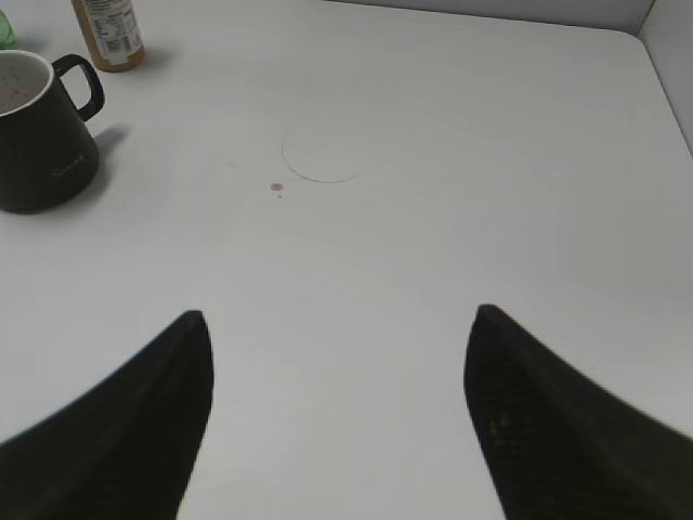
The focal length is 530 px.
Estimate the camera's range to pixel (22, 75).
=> 0.398 metres
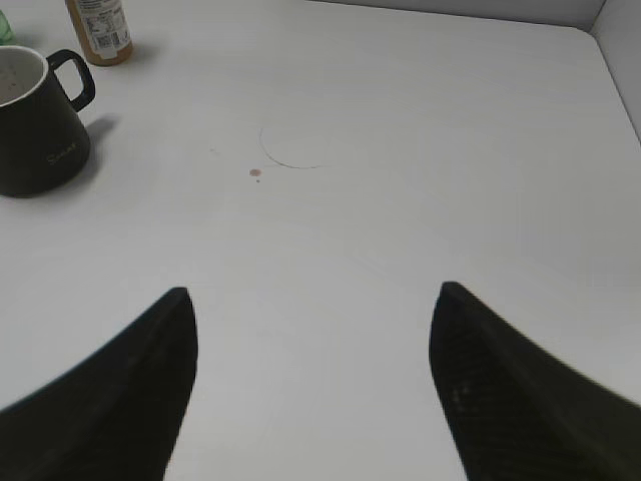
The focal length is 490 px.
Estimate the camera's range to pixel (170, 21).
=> 0.582 metres
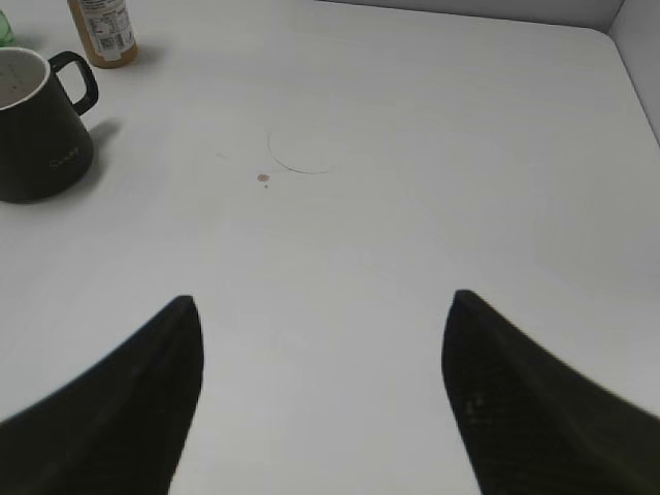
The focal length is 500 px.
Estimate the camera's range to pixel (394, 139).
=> 0.474 metres
